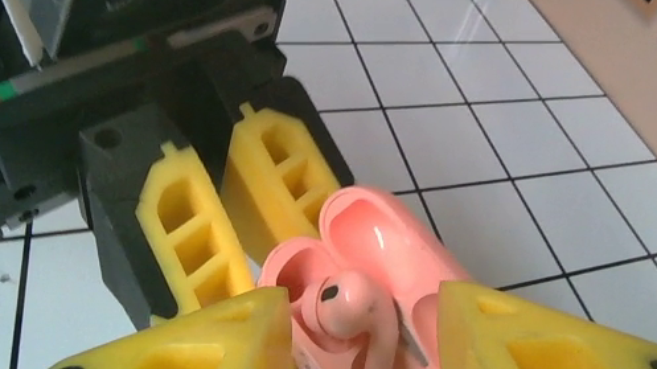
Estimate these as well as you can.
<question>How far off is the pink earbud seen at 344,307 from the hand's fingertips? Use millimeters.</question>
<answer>Distance is 18 mm.</answer>
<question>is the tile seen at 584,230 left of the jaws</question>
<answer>no</answer>
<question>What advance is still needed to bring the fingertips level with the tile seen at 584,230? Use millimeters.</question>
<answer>312 mm more.</answer>
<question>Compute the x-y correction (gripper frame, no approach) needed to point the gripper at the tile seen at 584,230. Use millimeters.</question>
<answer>It's 211 mm right and 232 mm down in the gripper's frame.</answer>
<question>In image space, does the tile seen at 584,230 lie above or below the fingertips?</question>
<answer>In the image, the tile seen at 584,230 is above the fingertips.</answer>
